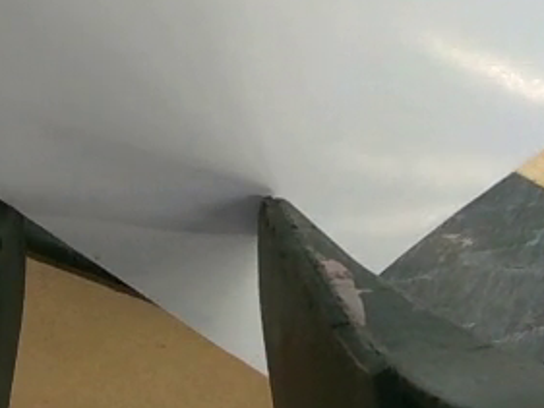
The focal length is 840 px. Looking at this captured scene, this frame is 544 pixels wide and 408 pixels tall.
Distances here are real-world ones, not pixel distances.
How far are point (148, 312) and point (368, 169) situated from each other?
0.06 meters

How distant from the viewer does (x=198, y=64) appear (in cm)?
14.4

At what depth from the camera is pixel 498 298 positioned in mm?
223

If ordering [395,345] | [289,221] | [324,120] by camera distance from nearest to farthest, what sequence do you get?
[395,345], [289,221], [324,120]

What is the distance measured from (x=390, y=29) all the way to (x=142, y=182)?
54 mm

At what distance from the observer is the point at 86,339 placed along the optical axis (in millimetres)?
183

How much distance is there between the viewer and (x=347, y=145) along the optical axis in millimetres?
164

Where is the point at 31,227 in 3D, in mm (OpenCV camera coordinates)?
(-47, 5, 161)

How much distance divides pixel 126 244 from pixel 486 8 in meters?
0.08

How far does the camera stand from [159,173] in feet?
0.52

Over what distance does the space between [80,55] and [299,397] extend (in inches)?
2.64

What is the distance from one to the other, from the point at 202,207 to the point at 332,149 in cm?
2.8

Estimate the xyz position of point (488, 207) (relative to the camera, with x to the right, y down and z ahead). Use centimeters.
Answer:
(4.8, 0.0, 20.0)

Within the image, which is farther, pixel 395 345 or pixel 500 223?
pixel 500 223

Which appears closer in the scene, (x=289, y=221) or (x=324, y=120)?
(x=289, y=221)

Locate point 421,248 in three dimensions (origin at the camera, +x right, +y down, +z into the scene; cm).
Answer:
(3.3, 1.0, 20.3)

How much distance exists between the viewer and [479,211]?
0.658 ft

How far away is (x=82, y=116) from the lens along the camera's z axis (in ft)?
0.48

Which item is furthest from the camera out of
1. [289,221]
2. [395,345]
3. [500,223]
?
[500,223]

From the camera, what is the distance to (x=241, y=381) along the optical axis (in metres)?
0.21

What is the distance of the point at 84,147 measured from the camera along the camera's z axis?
0.497 ft

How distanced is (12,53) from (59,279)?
0.174ft
